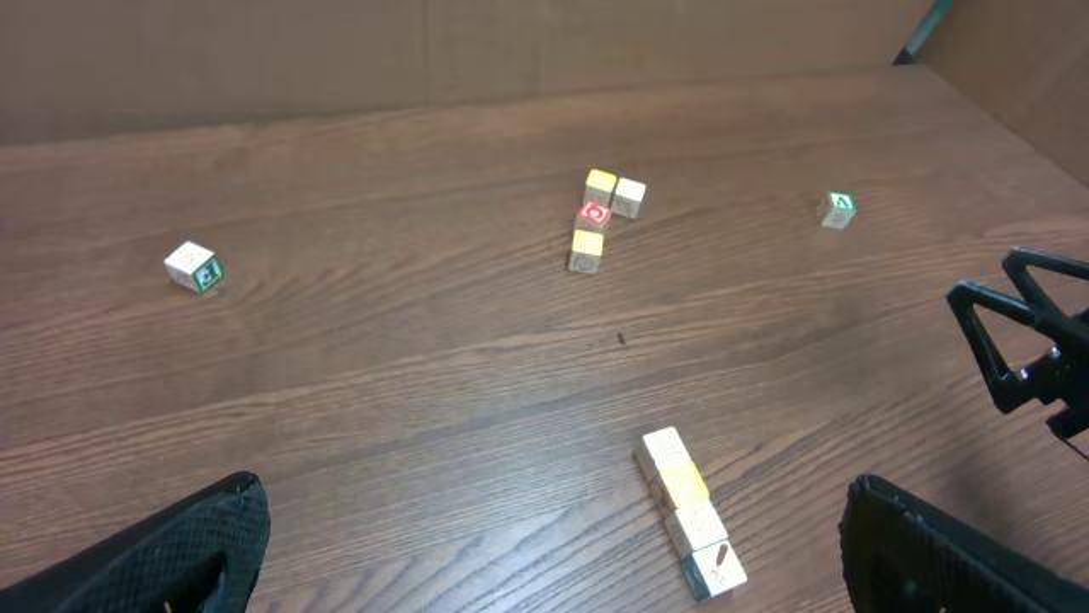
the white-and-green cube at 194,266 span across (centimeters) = 4
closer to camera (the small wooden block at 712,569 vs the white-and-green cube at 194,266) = small wooden block
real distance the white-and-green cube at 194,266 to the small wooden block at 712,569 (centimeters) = 49
